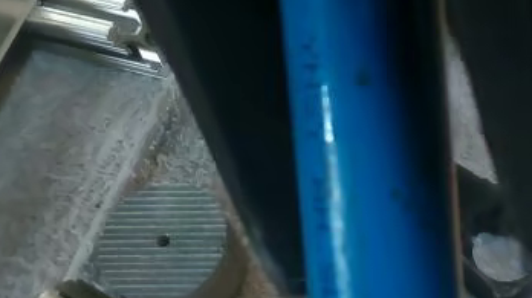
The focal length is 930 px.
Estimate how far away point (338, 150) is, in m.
0.077
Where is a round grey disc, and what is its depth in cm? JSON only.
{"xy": [162, 252], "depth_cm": 33.2}
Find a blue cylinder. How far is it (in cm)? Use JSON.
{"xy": [376, 236], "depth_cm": 7.7}
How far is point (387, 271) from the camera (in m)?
0.076
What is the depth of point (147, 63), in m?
0.400
